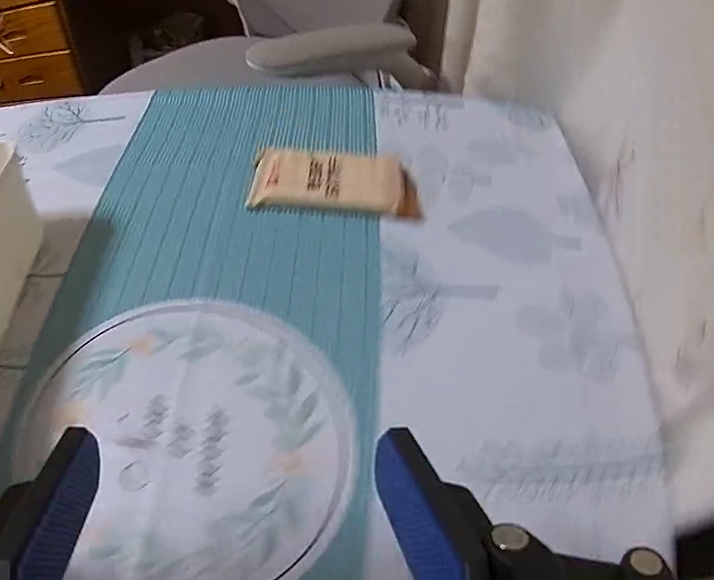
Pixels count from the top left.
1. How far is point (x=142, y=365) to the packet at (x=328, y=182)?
approximately 19.3 centimetres
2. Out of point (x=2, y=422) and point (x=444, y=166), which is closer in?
point (x=2, y=422)
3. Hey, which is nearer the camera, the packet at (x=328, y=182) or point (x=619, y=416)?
point (x=619, y=416)
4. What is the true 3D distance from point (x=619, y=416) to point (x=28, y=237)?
approximately 43.4 centimetres
